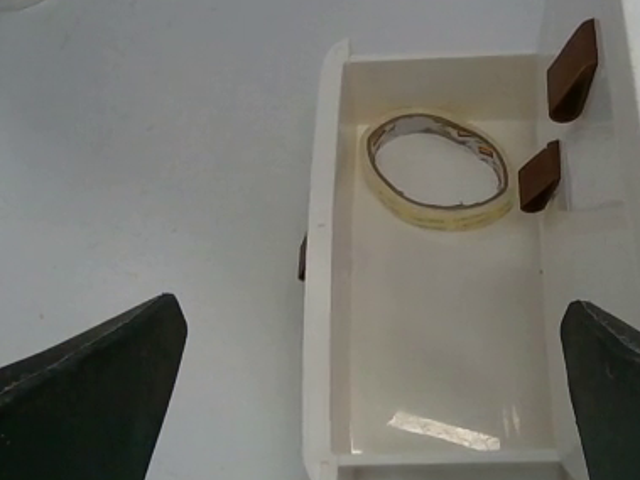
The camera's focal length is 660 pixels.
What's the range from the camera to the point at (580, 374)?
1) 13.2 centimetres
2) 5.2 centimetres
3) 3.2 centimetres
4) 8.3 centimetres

1

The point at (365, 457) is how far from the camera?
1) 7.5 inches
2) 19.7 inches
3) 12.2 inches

3

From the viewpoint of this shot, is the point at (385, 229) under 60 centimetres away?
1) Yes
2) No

1

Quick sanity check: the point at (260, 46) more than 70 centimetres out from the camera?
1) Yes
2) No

2

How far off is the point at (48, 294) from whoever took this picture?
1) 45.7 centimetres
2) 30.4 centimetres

1

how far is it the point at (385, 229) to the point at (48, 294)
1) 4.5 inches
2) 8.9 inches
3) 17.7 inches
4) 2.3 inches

2

